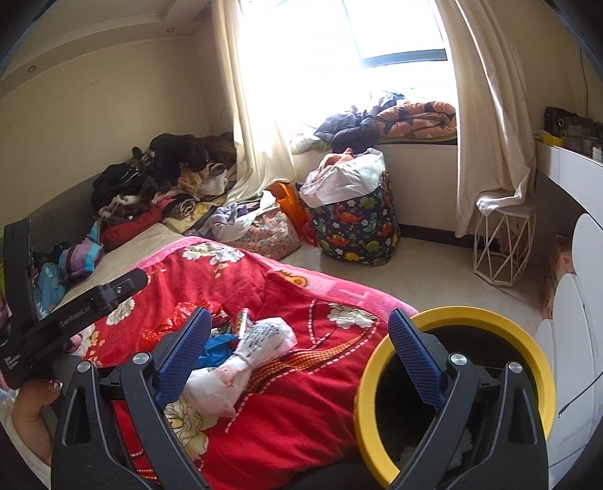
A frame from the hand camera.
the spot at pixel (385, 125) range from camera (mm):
1222
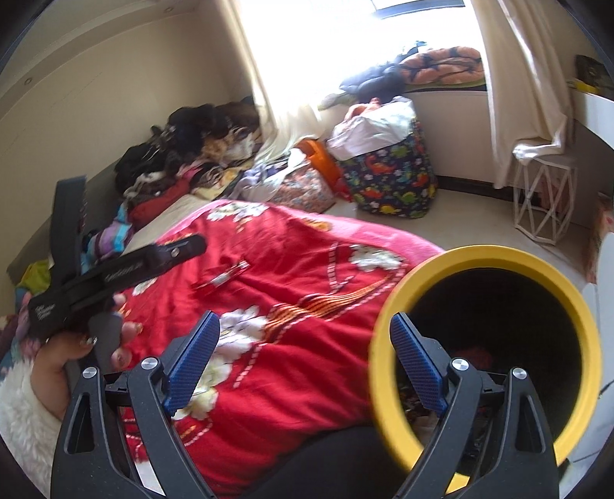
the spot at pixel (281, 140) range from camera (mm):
1630
